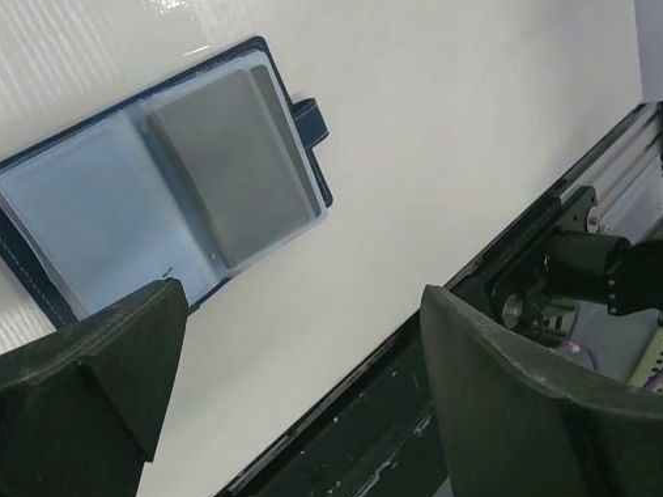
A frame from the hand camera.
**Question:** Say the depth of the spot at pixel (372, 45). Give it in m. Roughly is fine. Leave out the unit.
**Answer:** 0.31

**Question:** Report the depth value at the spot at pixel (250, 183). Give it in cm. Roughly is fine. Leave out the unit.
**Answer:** 26

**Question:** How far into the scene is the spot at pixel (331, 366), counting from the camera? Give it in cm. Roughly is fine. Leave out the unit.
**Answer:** 33

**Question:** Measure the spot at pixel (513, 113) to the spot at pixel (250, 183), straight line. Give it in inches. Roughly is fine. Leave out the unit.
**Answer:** 11

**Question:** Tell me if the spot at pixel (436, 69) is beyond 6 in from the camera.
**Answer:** Yes

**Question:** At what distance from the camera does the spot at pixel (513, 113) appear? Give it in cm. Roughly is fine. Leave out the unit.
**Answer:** 43

